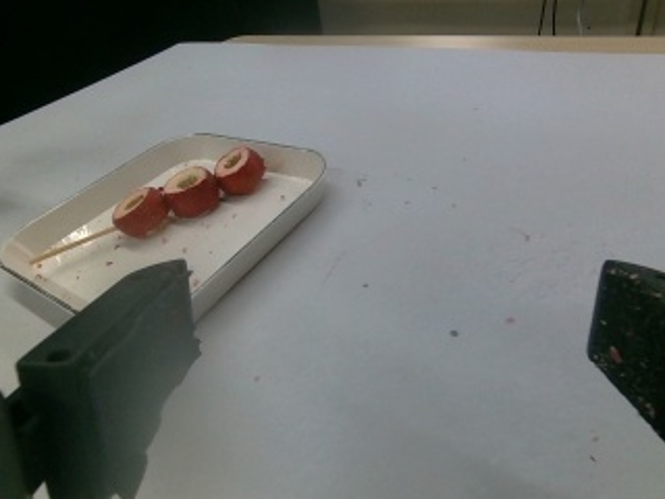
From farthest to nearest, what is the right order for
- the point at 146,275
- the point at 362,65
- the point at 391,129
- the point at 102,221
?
the point at 362,65, the point at 391,129, the point at 102,221, the point at 146,275

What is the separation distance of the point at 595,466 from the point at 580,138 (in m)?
0.195

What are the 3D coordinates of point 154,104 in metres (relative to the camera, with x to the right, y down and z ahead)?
(-0.178, -0.145, 0.458)

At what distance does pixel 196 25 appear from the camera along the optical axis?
47.14 inches

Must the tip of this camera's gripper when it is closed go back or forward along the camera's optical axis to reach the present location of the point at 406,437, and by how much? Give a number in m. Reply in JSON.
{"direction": "forward", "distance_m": 0.032}

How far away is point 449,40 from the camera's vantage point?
19.90 inches

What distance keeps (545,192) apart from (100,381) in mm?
218

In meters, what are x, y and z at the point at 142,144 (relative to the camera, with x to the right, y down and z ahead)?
(-0.159, -0.088, 0.383)

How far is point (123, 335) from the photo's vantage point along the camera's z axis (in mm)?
68

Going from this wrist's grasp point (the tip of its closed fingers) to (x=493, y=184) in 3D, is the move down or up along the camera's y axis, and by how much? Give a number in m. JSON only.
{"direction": "up", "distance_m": 0.041}

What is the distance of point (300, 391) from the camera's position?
165mm

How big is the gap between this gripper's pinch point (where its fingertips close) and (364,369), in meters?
0.066

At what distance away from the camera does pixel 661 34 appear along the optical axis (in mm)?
1167

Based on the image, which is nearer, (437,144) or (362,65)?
(437,144)

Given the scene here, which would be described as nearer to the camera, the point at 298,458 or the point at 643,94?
the point at 298,458

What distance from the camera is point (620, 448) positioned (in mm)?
127

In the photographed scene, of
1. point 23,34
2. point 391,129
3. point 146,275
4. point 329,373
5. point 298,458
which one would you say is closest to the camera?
point 146,275

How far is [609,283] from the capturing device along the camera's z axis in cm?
8.3

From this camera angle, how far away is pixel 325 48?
0.488m

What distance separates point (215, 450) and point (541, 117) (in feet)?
0.867

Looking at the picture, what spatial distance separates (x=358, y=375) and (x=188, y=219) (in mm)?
152

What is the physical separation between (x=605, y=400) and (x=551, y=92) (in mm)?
239

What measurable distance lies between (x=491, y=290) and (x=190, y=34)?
124.5 cm

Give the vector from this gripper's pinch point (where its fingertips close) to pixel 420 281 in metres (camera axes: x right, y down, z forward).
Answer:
(0.026, 0.008, 0.083)

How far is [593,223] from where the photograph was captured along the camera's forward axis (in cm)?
20.0

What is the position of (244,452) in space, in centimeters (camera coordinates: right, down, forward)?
(-2.9, 6.8, 15.2)
